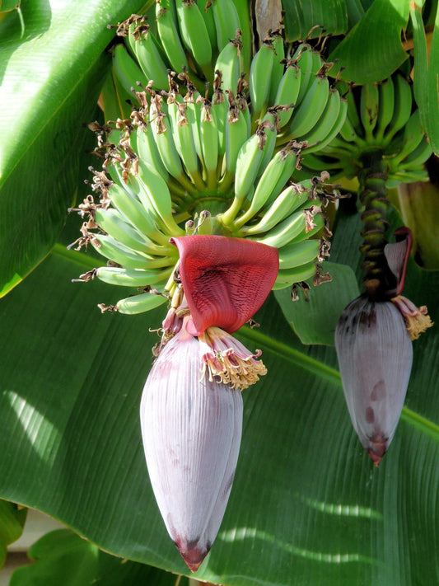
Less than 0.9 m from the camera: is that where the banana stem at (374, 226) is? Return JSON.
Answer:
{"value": false}
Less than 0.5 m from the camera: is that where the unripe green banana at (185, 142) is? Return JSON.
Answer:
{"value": false}
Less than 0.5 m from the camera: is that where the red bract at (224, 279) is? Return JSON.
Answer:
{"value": false}
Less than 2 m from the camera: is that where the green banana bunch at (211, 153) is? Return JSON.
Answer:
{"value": true}
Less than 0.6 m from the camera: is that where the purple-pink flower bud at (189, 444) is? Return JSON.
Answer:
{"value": false}
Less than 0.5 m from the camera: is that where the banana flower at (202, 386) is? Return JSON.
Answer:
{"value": false}
